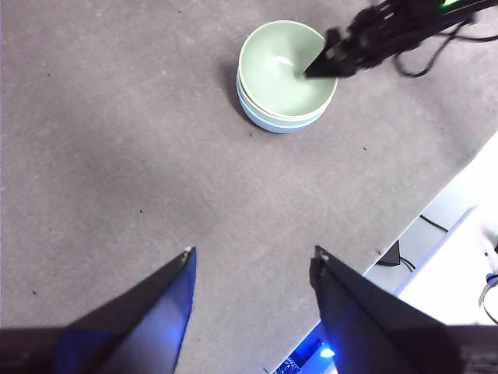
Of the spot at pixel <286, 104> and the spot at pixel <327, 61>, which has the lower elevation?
The spot at pixel <286, 104> is lower.
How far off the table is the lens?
It's 18.1 inches up.
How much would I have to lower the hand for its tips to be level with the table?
I'd estimate 13.0 inches.
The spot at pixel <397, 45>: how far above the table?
Its height is 6.8 inches.
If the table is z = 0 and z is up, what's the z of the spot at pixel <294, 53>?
It's 1.8 inches up.
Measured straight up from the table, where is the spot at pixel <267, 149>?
Its height is 0.0 inches.
